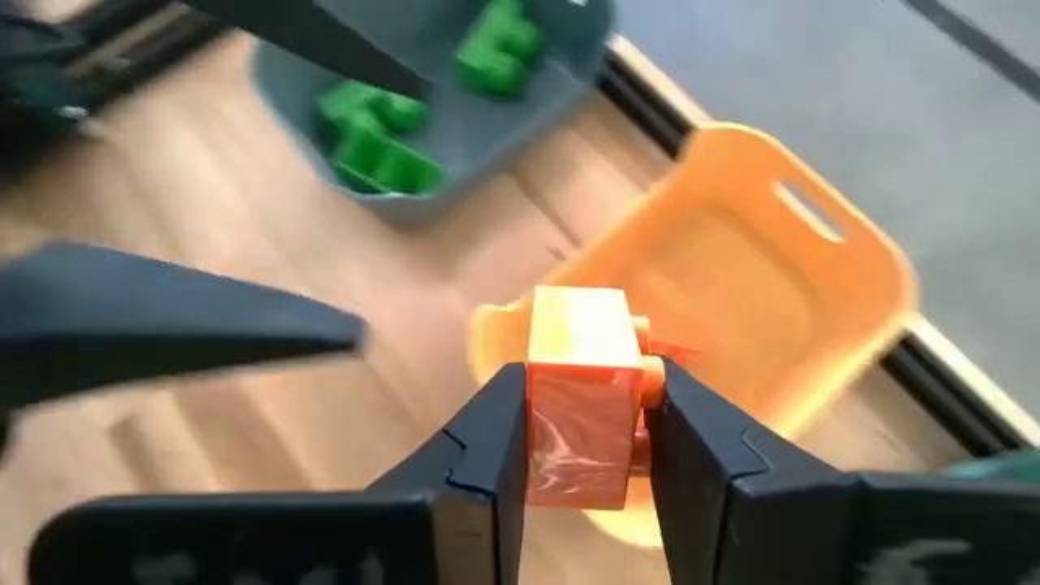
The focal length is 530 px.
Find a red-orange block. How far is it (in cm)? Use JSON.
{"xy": [582, 350], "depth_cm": 9.1}
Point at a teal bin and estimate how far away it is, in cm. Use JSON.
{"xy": [311, 83], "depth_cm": 35.6}
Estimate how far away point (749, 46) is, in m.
1.282
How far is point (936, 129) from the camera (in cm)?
120.1
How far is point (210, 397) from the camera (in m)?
0.339
